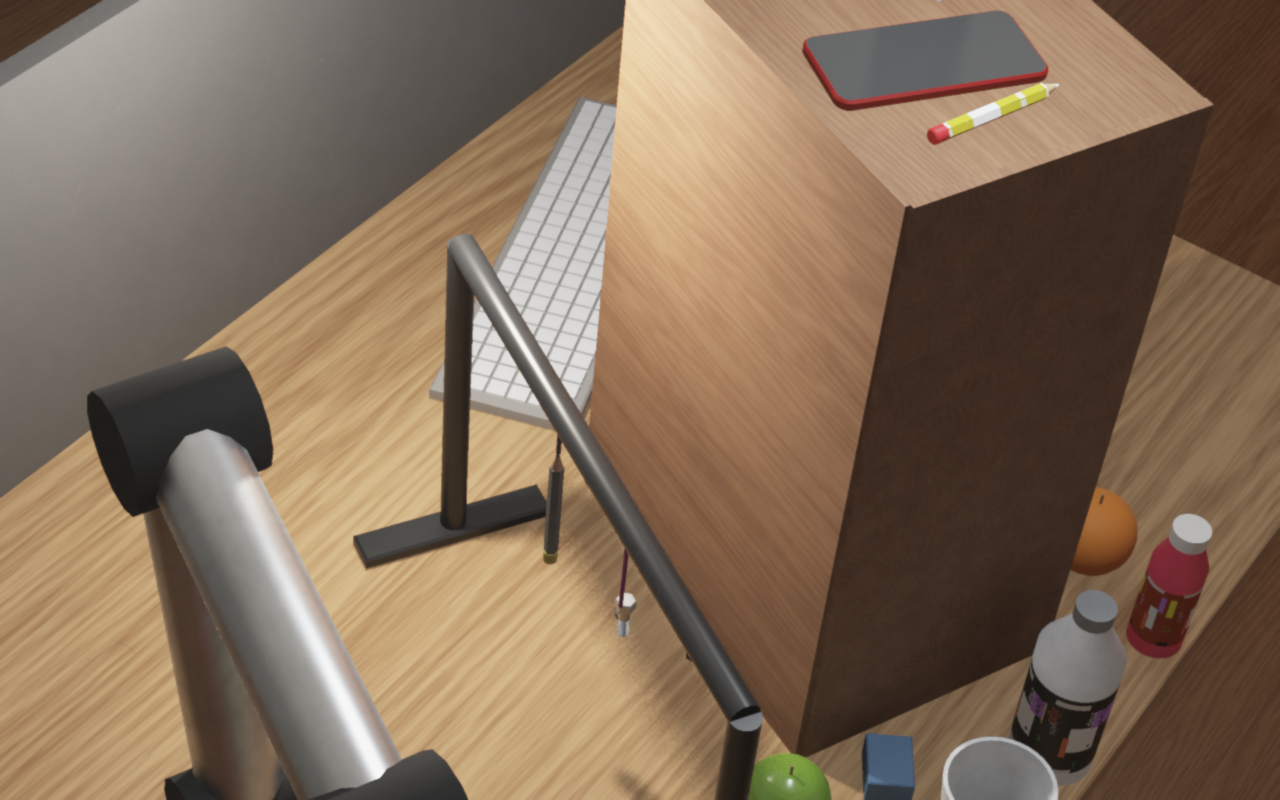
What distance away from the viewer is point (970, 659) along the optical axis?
6.048 ft

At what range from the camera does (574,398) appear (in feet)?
6.688

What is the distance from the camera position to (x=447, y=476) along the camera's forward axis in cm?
188.4

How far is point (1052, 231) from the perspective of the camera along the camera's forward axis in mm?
1517

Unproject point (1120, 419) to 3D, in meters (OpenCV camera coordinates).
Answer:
(0.420, 0.017, 2.094)

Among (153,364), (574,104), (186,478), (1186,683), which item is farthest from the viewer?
(1186,683)

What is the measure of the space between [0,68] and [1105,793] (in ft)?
5.758

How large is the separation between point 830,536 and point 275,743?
473 millimetres

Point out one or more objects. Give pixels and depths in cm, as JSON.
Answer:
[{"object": "bolt", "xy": [625, 613], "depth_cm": 160.7}, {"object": "pencil", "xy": [553, 511], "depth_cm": 167.7}]

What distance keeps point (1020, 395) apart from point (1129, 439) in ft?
1.579

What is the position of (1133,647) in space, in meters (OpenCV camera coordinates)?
(0.393, 0.197, 1.909)

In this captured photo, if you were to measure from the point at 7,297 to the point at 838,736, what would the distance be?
2.337ft

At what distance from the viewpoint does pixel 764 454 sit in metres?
1.688

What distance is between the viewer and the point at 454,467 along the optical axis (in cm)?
187.5

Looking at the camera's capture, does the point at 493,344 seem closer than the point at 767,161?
No

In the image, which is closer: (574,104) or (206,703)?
(206,703)

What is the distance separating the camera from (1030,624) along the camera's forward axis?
185.8 centimetres

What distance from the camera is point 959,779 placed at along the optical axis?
1.709 metres
